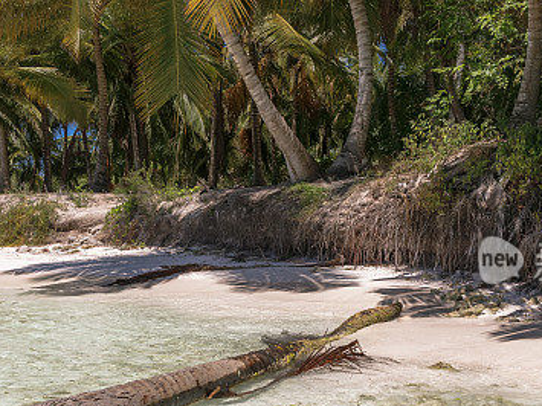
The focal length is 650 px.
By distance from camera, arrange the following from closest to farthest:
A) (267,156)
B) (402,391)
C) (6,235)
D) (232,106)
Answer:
1. (402,391)
2. (6,235)
3. (232,106)
4. (267,156)

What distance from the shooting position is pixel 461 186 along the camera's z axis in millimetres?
9260

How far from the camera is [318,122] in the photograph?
81.0 feet

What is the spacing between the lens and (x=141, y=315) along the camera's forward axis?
7855 millimetres

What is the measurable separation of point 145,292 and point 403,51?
8.55m

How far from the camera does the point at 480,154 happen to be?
946 centimetres

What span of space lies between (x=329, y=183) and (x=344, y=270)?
2414 mm

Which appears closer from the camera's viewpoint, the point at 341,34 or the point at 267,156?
the point at 341,34

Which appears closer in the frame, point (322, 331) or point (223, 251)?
point (322, 331)

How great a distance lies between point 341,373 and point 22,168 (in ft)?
125

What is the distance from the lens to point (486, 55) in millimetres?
11246

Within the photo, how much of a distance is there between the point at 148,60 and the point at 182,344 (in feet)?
24.0

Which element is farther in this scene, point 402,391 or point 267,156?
point 267,156

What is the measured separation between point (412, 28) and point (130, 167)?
1607cm

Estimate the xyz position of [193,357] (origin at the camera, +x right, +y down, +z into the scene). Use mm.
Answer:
(-696, 1380, 5647)

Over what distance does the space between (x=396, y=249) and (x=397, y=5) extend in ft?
24.1

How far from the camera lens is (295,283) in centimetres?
937

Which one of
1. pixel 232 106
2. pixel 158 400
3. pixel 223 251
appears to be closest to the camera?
pixel 158 400

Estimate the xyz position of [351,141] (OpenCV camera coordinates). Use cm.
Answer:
(155, -118, 1323)

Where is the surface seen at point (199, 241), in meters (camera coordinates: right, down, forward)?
(-1.43, 0.78, 12.74)

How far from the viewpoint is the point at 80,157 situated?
38.3 metres

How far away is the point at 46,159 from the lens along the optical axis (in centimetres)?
2468

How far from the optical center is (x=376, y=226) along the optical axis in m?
10.1
